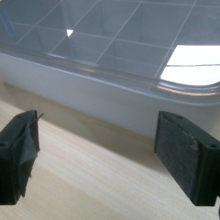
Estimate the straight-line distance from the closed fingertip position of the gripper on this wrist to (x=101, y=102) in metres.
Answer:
0.084

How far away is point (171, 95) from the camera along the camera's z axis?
146mm

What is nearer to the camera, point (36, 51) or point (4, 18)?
point (36, 51)

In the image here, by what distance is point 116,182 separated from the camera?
7.78 inches

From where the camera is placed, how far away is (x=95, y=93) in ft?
0.610

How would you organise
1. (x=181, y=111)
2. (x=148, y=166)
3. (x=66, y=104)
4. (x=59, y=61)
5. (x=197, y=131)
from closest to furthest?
(x=197, y=131) → (x=181, y=111) → (x=59, y=61) → (x=148, y=166) → (x=66, y=104)

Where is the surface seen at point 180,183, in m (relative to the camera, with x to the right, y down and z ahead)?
(0.028, 0.030, 0.086)

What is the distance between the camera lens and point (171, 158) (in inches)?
3.61

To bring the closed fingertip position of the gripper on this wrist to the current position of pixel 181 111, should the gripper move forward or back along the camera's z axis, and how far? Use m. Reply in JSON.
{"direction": "forward", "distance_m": 0.043}

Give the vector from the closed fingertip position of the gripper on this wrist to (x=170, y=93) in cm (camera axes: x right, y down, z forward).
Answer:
(5.1, -1.8, 3.4)

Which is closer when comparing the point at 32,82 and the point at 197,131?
the point at 197,131

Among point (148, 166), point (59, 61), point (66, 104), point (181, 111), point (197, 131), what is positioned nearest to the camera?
point (197, 131)

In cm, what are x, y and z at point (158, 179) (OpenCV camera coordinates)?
(4.4, 6.5, 19.7)

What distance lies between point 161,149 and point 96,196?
0.390ft

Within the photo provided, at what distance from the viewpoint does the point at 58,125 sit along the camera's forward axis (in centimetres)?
24.1

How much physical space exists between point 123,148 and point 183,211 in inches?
2.96

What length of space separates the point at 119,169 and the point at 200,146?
13.9cm

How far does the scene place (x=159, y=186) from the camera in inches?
7.62

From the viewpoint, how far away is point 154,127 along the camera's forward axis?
0.190 meters

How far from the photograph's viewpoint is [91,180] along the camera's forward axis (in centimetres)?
20.1

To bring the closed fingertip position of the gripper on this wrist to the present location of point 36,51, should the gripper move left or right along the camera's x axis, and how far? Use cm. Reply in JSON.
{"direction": "left", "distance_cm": 6.4}

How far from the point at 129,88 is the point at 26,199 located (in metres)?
0.153

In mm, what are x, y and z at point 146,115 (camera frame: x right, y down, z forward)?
(30, 4, 176)

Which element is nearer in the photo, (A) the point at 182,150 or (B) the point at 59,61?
(A) the point at 182,150

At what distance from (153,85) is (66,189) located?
0.132 metres

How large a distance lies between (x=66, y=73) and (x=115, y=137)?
0.091 metres

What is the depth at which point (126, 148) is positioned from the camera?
21.7 cm
